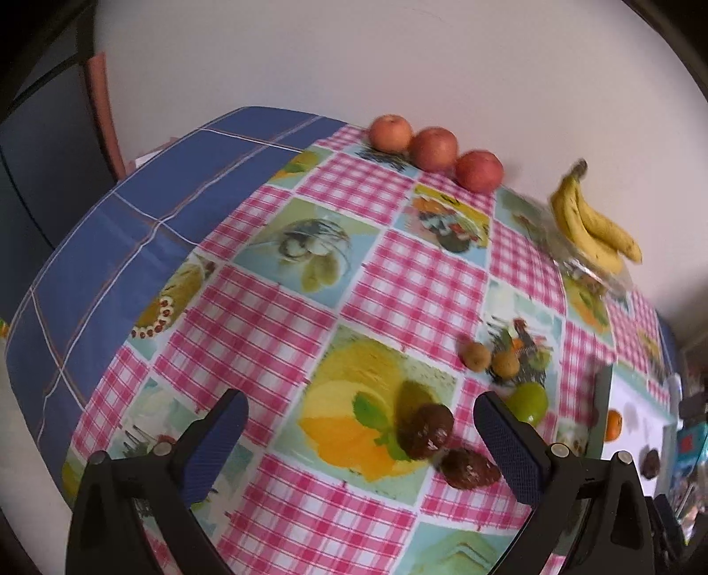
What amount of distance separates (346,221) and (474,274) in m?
0.152

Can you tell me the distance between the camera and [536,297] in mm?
275

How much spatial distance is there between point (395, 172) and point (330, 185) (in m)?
0.108

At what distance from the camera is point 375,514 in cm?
15.7

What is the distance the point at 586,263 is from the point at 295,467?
417 millimetres

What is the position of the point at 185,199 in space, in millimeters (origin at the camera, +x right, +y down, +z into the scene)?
(-225, -146, 280)

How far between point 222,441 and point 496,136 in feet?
1.707

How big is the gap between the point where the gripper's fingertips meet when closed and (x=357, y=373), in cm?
8.1

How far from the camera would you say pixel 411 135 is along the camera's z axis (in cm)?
35.7

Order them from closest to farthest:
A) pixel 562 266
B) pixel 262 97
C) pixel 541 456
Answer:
1. pixel 541 456
2. pixel 562 266
3. pixel 262 97

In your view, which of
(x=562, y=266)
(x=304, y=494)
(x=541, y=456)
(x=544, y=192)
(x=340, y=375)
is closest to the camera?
(x=541, y=456)

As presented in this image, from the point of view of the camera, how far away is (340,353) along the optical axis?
0.216 m

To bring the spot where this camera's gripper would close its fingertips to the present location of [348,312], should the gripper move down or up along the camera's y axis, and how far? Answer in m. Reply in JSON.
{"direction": "up", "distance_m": 0.034}

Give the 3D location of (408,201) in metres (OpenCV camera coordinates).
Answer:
(0.063, -0.139, 0.318)

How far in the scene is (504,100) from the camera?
291mm

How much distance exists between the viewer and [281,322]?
8.71 inches

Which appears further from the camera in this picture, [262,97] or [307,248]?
[262,97]

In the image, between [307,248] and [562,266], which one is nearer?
[307,248]

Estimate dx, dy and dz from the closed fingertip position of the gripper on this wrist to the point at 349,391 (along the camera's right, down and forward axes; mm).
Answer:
(-7, 26, 72)

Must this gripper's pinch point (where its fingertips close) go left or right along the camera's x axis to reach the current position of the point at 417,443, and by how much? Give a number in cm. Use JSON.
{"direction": "right", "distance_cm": 4.1}

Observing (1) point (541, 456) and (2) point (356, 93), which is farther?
(2) point (356, 93)

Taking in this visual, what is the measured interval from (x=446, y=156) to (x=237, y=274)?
13.00 inches

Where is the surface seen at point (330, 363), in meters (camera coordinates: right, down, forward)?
(-0.022, 0.041, 0.211)

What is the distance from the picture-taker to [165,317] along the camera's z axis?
0.205 meters

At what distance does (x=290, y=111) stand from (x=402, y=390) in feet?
1.863

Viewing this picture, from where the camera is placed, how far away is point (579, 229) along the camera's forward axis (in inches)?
10.25

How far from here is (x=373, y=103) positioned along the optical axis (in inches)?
15.43
